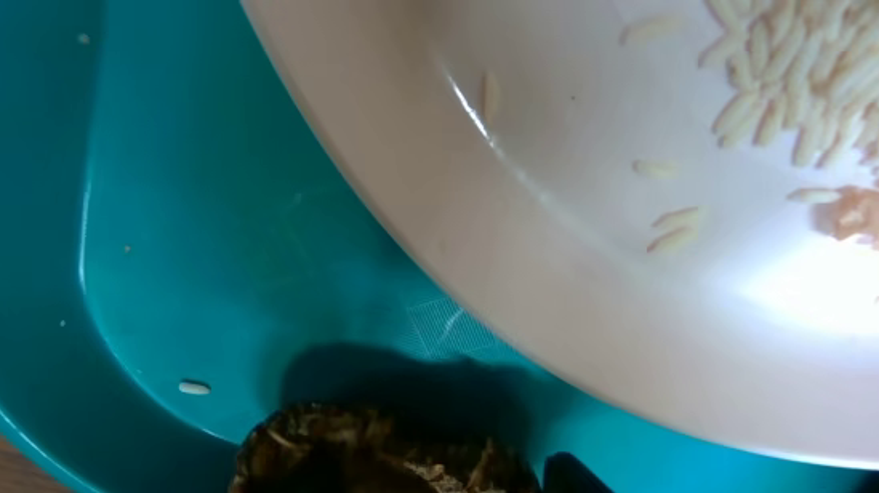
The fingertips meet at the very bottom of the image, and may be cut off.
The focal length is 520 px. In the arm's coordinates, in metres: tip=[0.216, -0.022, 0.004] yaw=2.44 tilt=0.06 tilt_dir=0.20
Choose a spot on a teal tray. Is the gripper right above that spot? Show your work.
Teal tray: at (162, 247)
Spot straight below the gripper: (439, 473)
Error right in the picture ≈ -0.047 m
Error up in the picture ≈ 0.039 m
Picture right, in the arm's axes = (cos(yaw), sin(yaw)) = (cos(2.44), sin(2.44)) = (-0.764, 0.645)
Picture up, in the arm's axes = (-sin(yaw), cos(yaw)) = (-0.645, -0.764)
Move = error right × picture right + error up × picture up = -0.047 × (-0.764, 0.645) + 0.039 × (-0.645, -0.764) = (0.011, -0.060) m
Target = tip + move = (0.216, -0.022) + (0.011, -0.060) = (0.227, -0.082) m
Length of the move = √(0.011² + (-0.060)²) = 0.061 m
Lined up (within 0.02 m)? 0.061 ≥ 0.02, so no
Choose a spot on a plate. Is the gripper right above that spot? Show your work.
Plate: at (732, 336)
Spot straight below the gripper: (439, 473)
Error right in the picture ≈ 0.047 m
Error up in the picture ≈ 0.029 m
Picture right, in the arm's axes = (cos(yaw), sin(yaw)) = (cos(2.44), sin(2.44)) = (-0.764, 0.645)
Picture up, in the arm's axes = (-sin(yaw), cos(yaw)) = (-0.645, -0.764)
Move = error right × picture right + error up × picture up = 0.047 × (-0.764, 0.645) + 0.029 × (-0.645, -0.764) = (-0.055, 0.008) m
Target = tip + move = (0.216, -0.022) + (-0.055, 0.008) = (0.161, -0.014) m
Length of the move = √((-0.055)² + 0.008²) = 0.056 m
Lined up (within 0.02 m)? 0.056 ≥ 0.02, so no
